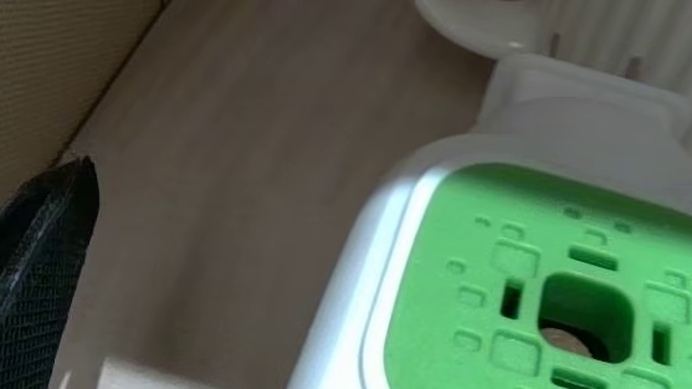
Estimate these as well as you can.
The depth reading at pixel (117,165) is 198mm.
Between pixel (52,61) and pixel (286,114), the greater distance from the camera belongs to pixel (286,114).
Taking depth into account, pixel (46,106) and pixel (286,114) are 60mm apart.
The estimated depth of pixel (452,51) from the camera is 233mm.
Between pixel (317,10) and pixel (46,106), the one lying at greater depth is pixel (317,10).
